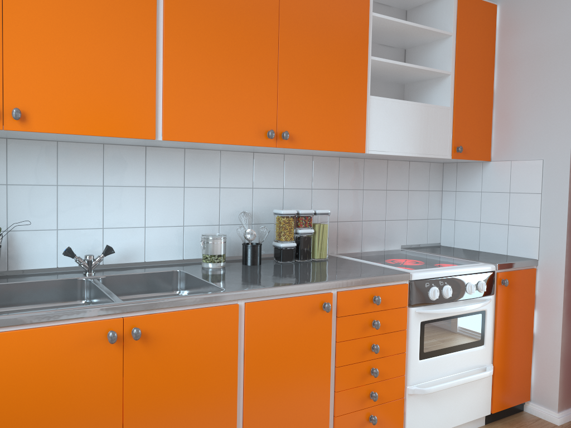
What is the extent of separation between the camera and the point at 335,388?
204 centimetres

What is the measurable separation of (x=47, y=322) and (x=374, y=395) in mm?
1363

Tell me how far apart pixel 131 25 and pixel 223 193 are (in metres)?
0.92

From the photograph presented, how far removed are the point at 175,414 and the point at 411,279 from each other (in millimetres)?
1170

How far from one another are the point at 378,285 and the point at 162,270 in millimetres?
941

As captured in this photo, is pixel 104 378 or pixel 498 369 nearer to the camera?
pixel 104 378

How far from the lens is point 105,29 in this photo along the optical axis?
179cm

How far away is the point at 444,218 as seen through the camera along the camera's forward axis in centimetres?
326

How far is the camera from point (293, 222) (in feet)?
7.99

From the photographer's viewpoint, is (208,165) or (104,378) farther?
(208,165)

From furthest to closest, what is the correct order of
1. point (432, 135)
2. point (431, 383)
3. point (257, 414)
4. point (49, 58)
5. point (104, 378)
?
1. point (432, 135)
2. point (431, 383)
3. point (257, 414)
4. point (49, 58)
5. point (104, 378)

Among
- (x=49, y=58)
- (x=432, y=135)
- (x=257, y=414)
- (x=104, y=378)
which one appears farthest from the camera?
(x=432, y=135)

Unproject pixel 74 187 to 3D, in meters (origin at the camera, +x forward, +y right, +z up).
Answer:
(2.11, -0.83, 0.09)

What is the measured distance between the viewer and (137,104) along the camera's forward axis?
1.87 meters

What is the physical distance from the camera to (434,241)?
3.27 metres

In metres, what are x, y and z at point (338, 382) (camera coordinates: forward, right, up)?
(2.04, 0.28, -0.72)

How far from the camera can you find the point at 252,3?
2092 millimetres

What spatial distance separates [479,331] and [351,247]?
0.81 m

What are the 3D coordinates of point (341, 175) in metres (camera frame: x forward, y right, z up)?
(2.84, 0.41, 0.19)

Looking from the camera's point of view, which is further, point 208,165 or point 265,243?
point 265,243

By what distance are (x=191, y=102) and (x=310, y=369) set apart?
117 centimetres

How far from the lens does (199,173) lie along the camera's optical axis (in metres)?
2.40

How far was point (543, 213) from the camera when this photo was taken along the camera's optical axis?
2702 millimetres
